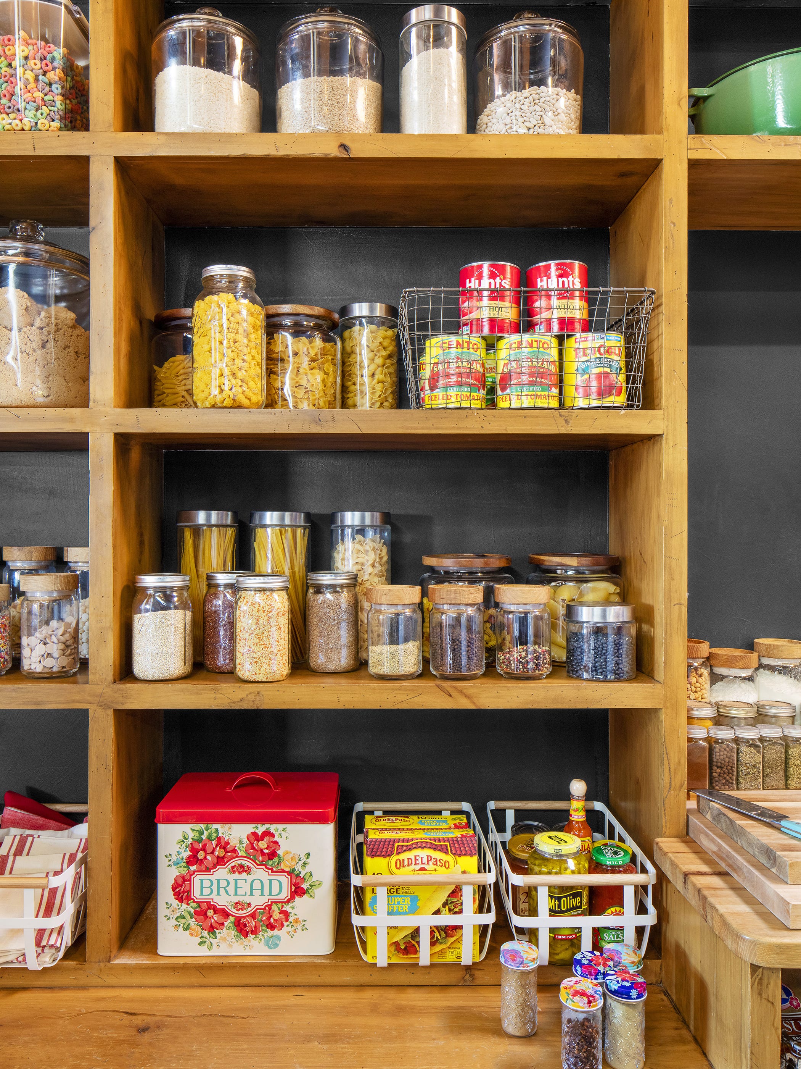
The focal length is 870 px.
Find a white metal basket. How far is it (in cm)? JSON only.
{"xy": [421, 881], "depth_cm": 124.8}
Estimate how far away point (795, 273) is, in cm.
161.5
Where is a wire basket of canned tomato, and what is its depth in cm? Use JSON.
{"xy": [525, 344], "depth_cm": 131.1}
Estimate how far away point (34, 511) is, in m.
1.597
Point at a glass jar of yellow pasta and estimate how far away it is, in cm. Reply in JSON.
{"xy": [286, 560], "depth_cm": 148.0}
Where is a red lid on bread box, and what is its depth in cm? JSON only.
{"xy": [252, 798], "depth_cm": 134.5}
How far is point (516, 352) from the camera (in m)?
1.317
